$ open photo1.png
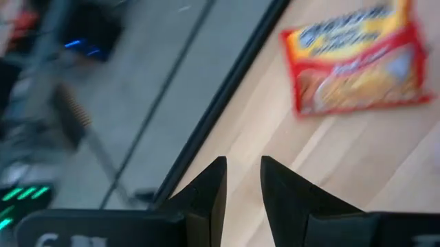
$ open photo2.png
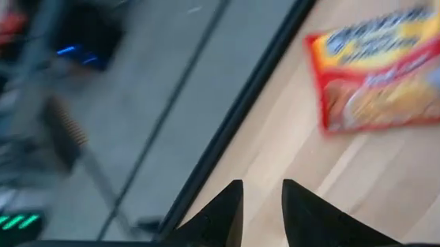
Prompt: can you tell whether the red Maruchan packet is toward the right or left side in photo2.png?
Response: right

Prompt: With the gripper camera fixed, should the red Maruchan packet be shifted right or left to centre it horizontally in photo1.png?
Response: left

